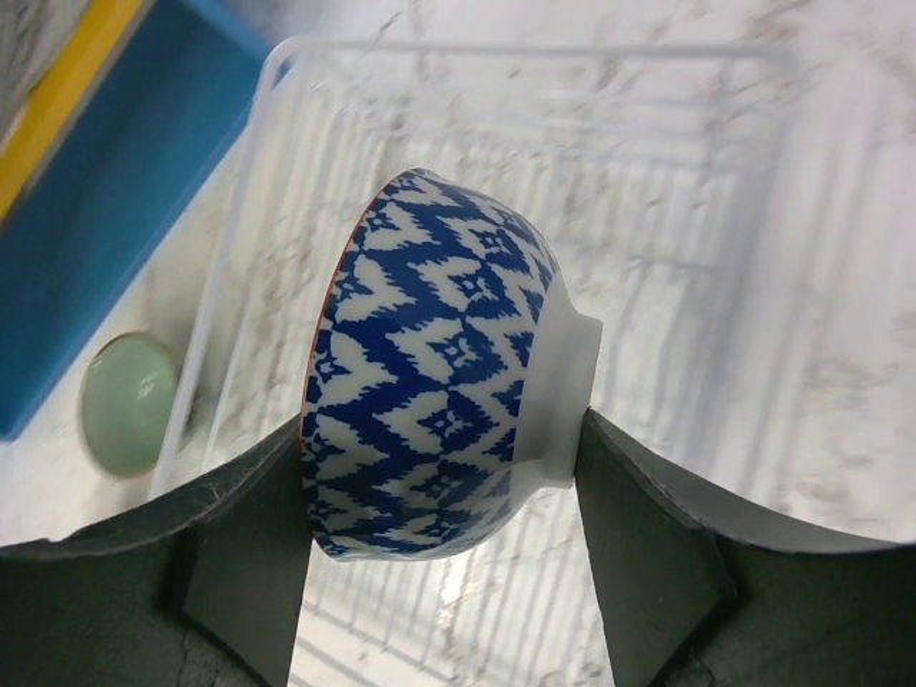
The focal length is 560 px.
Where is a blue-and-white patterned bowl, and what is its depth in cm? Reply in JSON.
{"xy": [450, 378], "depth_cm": 11.1}
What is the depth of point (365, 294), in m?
0.111
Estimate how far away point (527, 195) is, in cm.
40.0
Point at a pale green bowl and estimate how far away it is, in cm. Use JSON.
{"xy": [132, 375], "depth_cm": 50.1}
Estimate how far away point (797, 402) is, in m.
0.320
